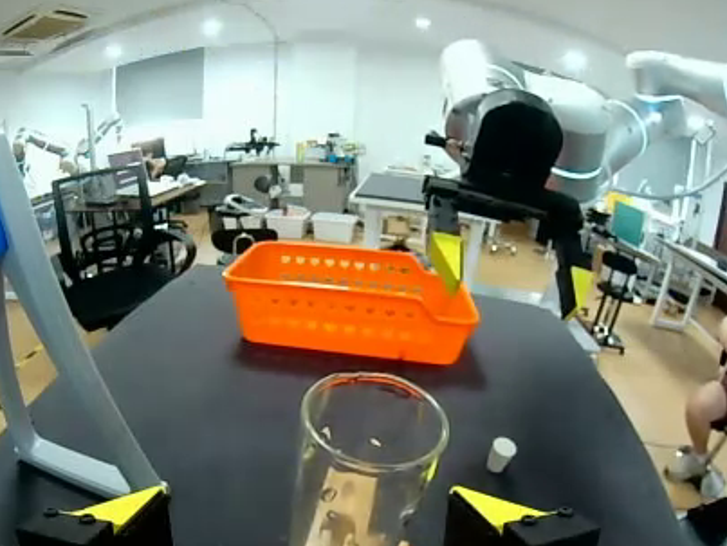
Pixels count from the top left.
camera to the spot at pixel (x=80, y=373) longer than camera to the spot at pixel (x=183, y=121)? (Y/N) N
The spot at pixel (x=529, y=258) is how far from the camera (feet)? around 13.5 feet
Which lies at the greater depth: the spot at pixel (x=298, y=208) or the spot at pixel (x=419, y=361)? the spot at pixel (x=298, y=208)
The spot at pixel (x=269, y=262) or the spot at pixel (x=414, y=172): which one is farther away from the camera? the spot at pixel (x=414, y=172)
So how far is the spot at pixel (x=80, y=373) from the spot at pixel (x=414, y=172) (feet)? around 12.3 feet
